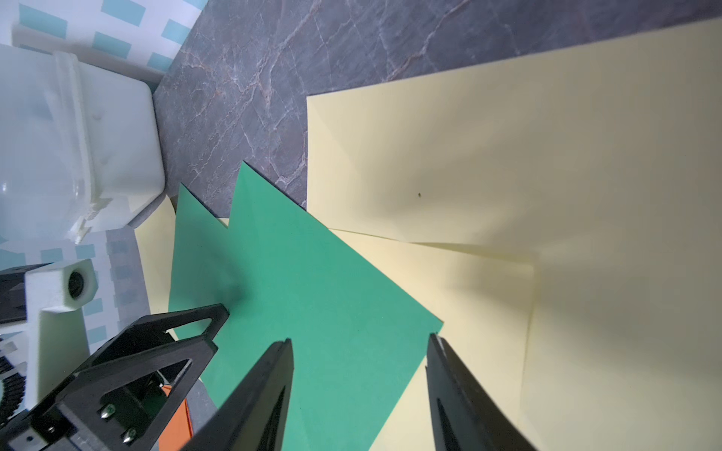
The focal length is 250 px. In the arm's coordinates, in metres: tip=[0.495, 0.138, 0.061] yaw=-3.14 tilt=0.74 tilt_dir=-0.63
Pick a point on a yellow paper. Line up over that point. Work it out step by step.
Yellow paper: pixel (550, 158)
Going straight down, the gripper lands at: (411, 317)
Offset right in the picture ≈ 0.055 m
Offset up in the picture ≈ 0.072 m
Picture right, in the arm's axes = (cos(yaw), sin(yaw)) = (cos(-3.14), sin(-3.14)) = (-1.000, -0.002)
Picture up, in the arm's axes = (-sin(yaw), cos(yaw)) = (0.002, -1.000)
Move = offset right × picture right + offset up × picture up = 0.055 × (-1.000, -0.002) + 0.072 × (0.002, -1.000) = (-0.055, -0.072) m
Goal = tip + move = (0.495, 0.138) + (-0.055, -0.072) = (0.440, 0.066) m
Length of the move = √((-0.055)² + (-0.072)²) = 0.091 m
Already lined up (within 0.02 m)? 0.091 ≥ 0.02, so no
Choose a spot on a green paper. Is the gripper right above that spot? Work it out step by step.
Green paper: pixel (297, 287)
Going straight down, the gripper lands at: (411, 317)
Offset right in the picture ≈ -0.091 m
Offset up in the picture ≈ -0.002 m
Picture right, in the arm's axes = (cos(yaw), sin(yaw)) = (cos(-3.14), sin(-3.14)) = (-1.000, -0.002)
Picture up, in the arm's axes = (-sin(yaw), cos(yaw)) = (0.002, -1.000)
Move = offset right × picture right + offset up × picture up = -0.091 × (-1.000, -0.002) + (-0.002) × (0.002, -1.000) = (0.091, 0.002) m
Goal = tip + move = (0.495, 0.138) + (0.091, 0.002) = (0.586, 0.140) m
Length of the move = √(0.091² + 0.002²) = 0.091 m
Lined up (within 0.02 m)? 0.091 ≥ 0.02, so no
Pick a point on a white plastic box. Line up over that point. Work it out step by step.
White plastic box: pixel (81, 163)
Going straight down, the gripper lands at: (411, 317)
Offset right in the picture ≈ -0.333 m
Offset up in the picture ≈ 0.093 m
Picture right, in the arm's axes = (cos(yaw), sin(yaw)) = (cos(-3.14), sin(-3.14)) = (-1.000, -0.002)
Picture up, in the arm's axes = (-sin(yaw), cos(yaw)) = (0.002, -1.000)
Move = offset right × picture right + offset up × picture up = -0.333 × (-1.000, -0.002) + 0.093 × (0.002, -1.000) = (0.333, -0.092) m
Goal = tip + move = (0.495, 0.138) + (0.333, -0.092) = (0.828, 0.046) m
Length of the move = √(0.333² + (-0.092)²) = 0.345 m
Already lined up (within 0.02 m)? 0.345 ≥ 0.02, so no
